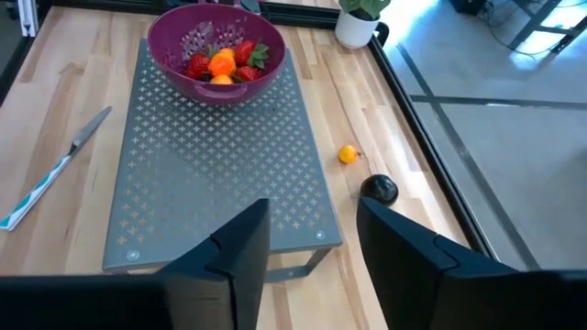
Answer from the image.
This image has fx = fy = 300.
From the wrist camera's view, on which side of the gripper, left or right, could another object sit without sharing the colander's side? right
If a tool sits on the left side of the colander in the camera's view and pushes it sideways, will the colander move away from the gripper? no
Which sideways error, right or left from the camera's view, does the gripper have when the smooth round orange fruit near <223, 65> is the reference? right
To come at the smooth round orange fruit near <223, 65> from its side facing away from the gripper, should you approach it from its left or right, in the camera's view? left
